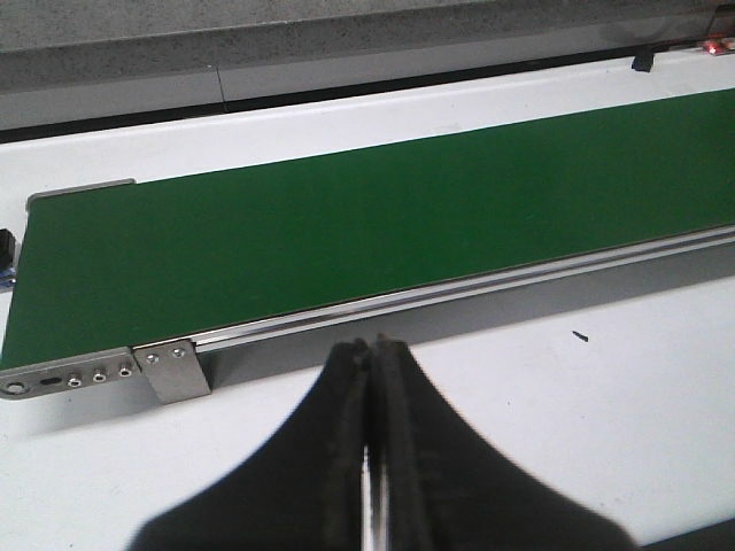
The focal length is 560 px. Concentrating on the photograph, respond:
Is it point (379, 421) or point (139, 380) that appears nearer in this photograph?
point (379, 421)

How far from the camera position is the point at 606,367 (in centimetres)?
40.8

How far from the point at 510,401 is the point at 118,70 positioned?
0.465m

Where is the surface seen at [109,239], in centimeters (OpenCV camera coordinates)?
(-18.1, -0.8, 39.7)

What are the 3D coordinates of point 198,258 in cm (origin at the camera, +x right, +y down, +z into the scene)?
(-11.6, 0.6, 38.5)

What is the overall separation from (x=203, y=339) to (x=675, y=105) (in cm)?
43.8

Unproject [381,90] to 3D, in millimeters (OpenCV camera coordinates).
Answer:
(15, -182, 641)

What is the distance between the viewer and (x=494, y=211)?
414 millimetres

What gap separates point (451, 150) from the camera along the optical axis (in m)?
0.460

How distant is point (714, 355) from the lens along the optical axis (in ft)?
1.358

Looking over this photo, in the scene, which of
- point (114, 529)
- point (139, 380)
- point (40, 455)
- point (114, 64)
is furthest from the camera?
point (114, 64)

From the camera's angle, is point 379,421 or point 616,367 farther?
point 616,367

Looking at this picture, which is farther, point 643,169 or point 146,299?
point 643,169

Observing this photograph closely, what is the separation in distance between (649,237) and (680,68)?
382 mm

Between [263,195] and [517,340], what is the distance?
220mm

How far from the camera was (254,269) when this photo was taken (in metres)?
0.379

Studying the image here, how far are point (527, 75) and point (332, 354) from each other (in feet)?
2.045

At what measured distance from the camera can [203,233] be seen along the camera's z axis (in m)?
0.400

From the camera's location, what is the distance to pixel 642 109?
49.2 centimetres

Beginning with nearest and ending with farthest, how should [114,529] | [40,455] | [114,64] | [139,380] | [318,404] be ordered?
[318,404], [114,529], [40,455], [139,380], [114,64]

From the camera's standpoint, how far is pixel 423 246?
0.392 m

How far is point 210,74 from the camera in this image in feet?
1.886

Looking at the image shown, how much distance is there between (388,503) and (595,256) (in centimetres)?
34.6
